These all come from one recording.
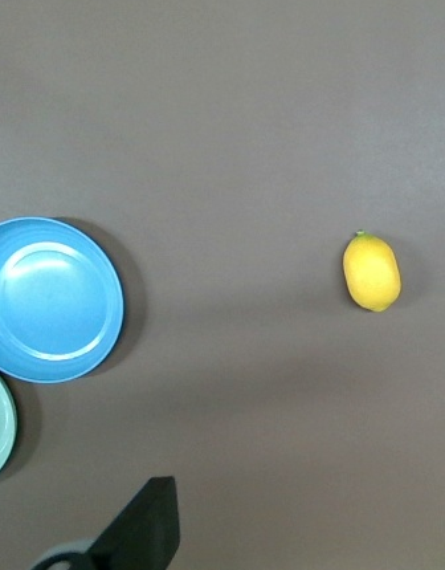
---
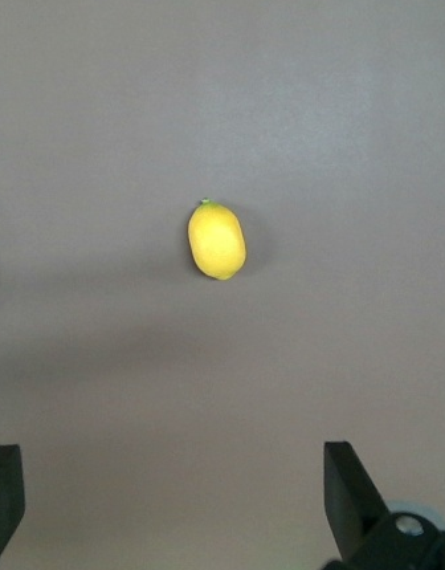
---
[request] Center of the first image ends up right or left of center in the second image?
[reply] left
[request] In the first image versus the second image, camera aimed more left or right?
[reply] left
